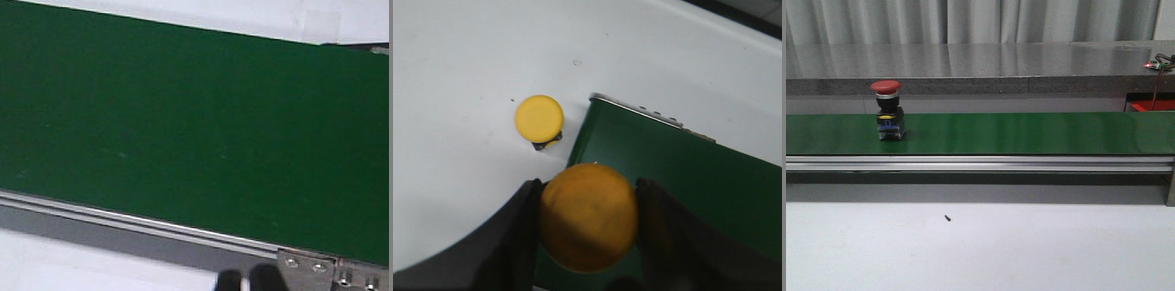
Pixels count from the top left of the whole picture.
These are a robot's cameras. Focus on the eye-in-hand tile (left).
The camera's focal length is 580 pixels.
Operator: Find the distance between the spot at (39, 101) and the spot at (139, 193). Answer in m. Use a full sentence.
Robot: The direct distance between the spot at (39, 101) and the spot at (139, 193) works out to 0.100 metres.
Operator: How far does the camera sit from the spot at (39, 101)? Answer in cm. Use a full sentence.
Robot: The spot at (39, 101) is at a depth of 39.2 centimetres.
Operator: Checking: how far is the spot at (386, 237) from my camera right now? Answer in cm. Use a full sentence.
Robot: The spot at (386, 237) appears at a camera distance of 31.5 centimetres.
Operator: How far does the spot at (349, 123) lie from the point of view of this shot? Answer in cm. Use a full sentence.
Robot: In this image, the depth of the spot at (349, 123) is roughly 35.6 centimetres.
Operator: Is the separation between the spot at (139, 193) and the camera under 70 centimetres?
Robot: yep
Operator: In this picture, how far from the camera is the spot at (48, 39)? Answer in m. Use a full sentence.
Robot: In this image, the depth of the spot at (48, 39) is roughly 0.420 metres.
